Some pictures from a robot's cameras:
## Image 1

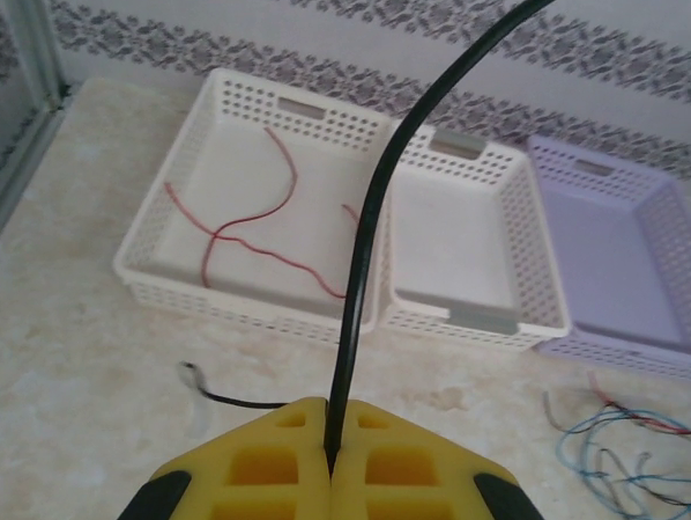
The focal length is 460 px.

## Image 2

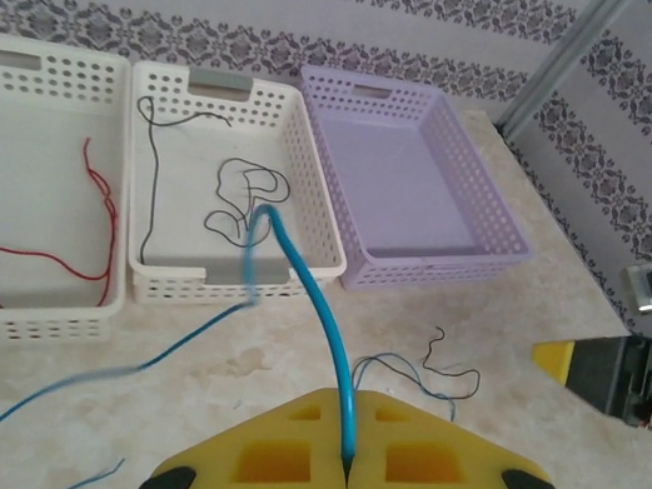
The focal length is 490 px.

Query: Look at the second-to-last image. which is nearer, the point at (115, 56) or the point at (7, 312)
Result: The point at (7, 312).
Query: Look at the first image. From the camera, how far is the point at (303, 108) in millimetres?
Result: 627 mm.
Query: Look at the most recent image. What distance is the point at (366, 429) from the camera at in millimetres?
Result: 76 mm.
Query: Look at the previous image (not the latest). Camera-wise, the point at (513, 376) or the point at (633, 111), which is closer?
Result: The point at (513, 376).
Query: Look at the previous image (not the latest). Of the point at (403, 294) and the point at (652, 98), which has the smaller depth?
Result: The point at (403, 294).
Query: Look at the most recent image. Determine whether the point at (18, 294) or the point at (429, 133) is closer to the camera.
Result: The point at (18, 294).
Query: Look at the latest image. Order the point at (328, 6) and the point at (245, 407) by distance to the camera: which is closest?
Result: The point at (245, 407).
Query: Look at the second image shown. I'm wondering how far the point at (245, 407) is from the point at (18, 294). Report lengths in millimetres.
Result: 234 mm.
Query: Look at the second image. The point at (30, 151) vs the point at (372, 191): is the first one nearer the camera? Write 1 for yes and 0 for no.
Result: 1
